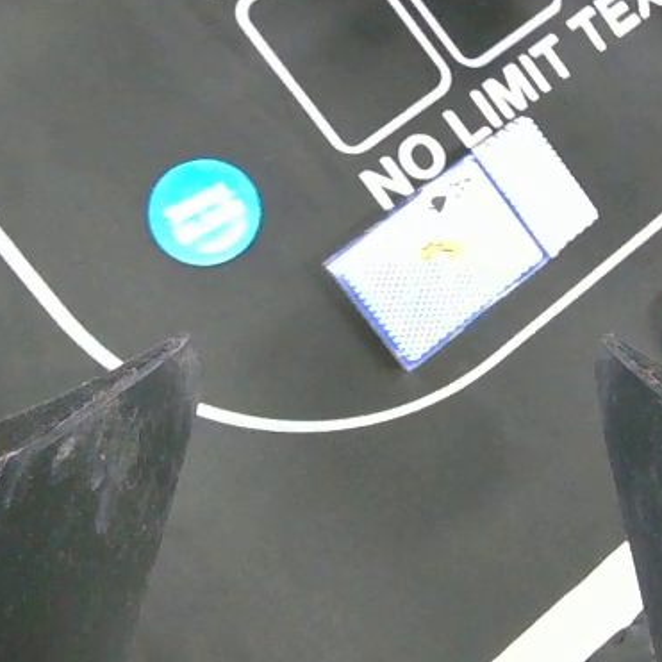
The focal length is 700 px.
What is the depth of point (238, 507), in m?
0.333
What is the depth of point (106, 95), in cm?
32.9
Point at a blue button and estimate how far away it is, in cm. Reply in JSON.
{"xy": [204, 207], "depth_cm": 33.0}
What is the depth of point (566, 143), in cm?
37.2
